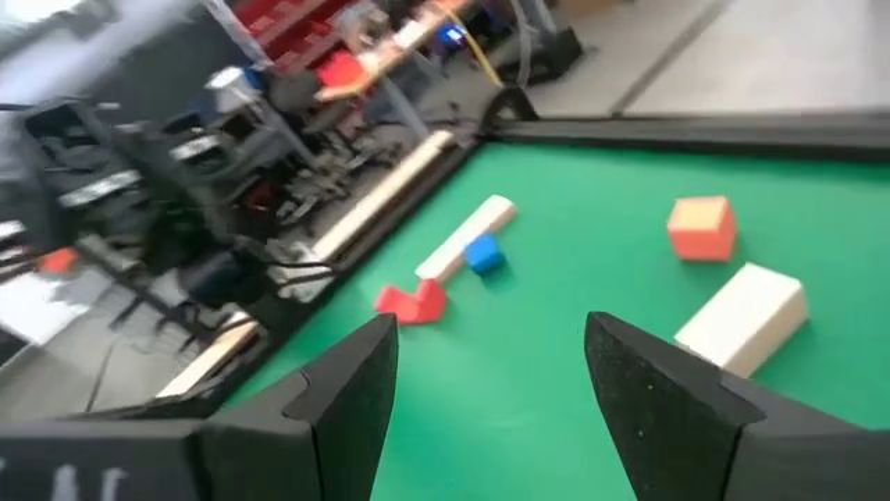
Looking down the gripper's axis, the fingertips are behind the small orange-pink cube at (702, 220) by 0.177 meters.
Horizontally, the small orange-pink cube at (702, 220) is offset from the gripper to the right.
